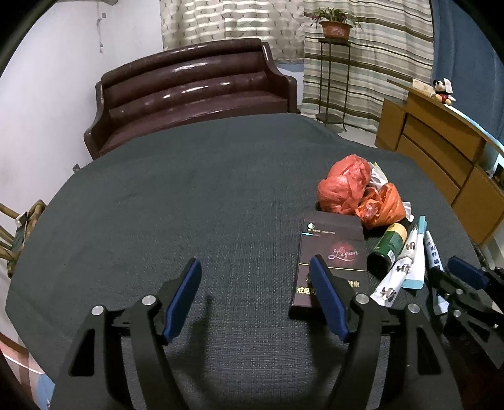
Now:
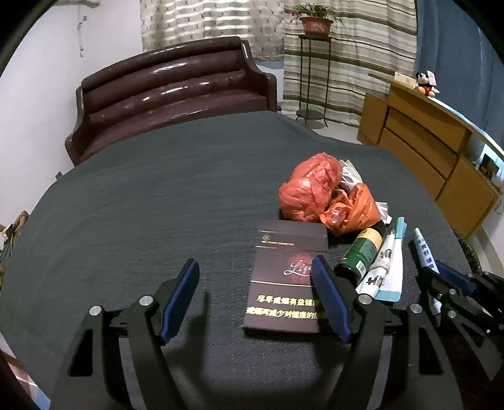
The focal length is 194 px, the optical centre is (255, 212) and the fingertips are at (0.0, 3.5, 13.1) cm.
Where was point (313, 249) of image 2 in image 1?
[351, 238]
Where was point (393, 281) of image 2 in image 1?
[417, 270]
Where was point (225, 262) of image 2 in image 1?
[269, 249]
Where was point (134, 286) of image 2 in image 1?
[173, 272]
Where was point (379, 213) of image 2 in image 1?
[404, 210]
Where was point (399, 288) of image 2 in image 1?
[422, 277]
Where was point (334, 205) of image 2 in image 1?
[366, 201]
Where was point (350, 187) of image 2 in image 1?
[378, 187]
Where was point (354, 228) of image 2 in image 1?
[384, 222]
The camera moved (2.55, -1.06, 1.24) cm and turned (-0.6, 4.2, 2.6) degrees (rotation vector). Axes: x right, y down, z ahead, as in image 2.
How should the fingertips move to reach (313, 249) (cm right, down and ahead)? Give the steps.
Match in image 1: (351, 238)
Lens distortion: too large to triangulate
Estimated depth ≈ 13.3 cm
Right of the camera ≈ 4.2 cm
Down from the camera ≈ 2.7 cm
Offset = (right, down, depth) - fingertips = (4.2, 2.7, 13.3) - (0.0, 3.5, 13.1) = (4.2, -0.8, 0.2) cm
Between the fingers? maybe
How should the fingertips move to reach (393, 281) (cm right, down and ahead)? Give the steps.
Match in image 1: (417, 270)
Lens distortion: large, but it mostly cancels out here
Without the rotation = (417, 270) rotated by (0.6, -4.2, -2.6) degrees = (396, 258)
Parallax in y = 258 - 281 = -23 px
Pixels from centre = 258 - 212 = 46 px
Depth = (focal length × move down - pixels from centre × move ahead) / parallax = (194 × (-1.06) - 46 × 1.24) / (-23) = (-205.64 - 57.04) / (-23) = -262.68 / (-23) = 11.4 cm
Right of the camera ≈ 10.7 cm
Down from the camera ≈ 5.3 cm
Offset = (right, down, depth) - fingertips = (10.7, 5.3, 11.4) - (0.0, 3.5, 13.1) = (10.7, 1.8, -1.7) cm
Between the fingers? no
